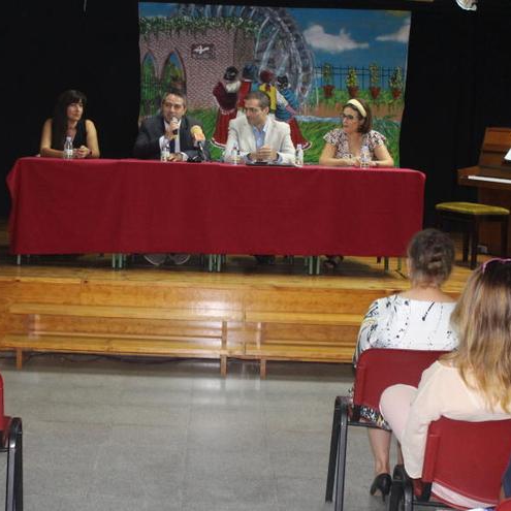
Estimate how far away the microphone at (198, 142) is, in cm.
698.0
